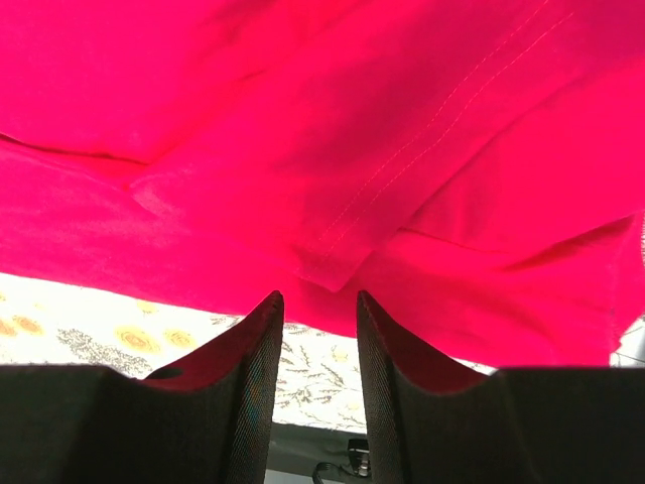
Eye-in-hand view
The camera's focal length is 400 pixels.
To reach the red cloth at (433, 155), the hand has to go right.
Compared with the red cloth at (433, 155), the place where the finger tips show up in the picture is lower.
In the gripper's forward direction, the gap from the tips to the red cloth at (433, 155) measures 0.034m.
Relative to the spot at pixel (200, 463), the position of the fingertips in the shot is higher.
